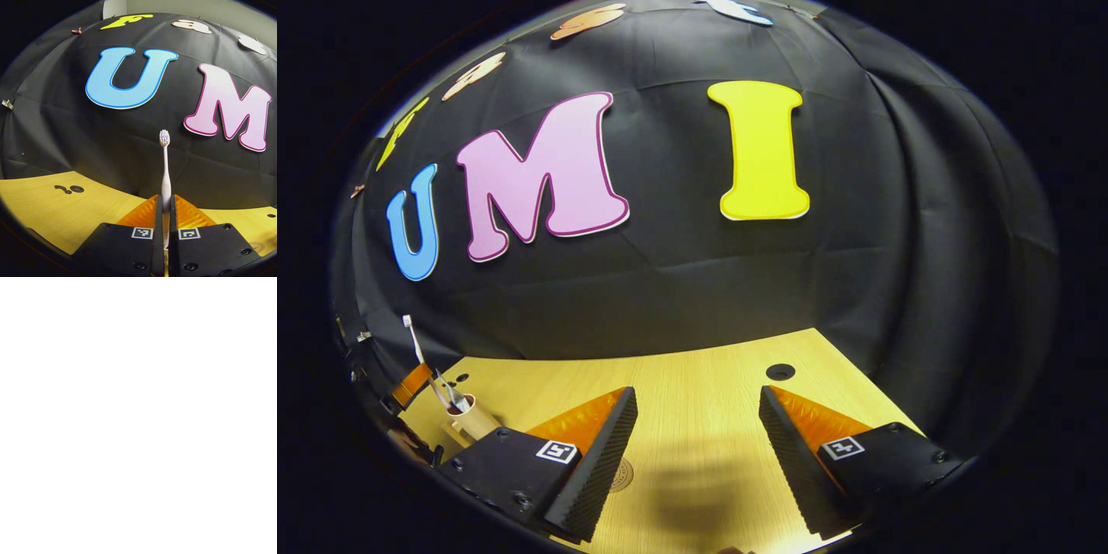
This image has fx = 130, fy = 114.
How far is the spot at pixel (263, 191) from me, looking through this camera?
That's 0.271 meters.
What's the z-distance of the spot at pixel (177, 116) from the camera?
Its depth is about 0.370 meters.
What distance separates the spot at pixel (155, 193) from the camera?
About 0.417 meters.
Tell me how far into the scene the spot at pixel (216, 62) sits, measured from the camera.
Approximately 0.324 meters.
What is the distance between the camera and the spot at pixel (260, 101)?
Depth: 0.279 meters.
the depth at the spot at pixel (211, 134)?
Somewhere near 0.341 meters.
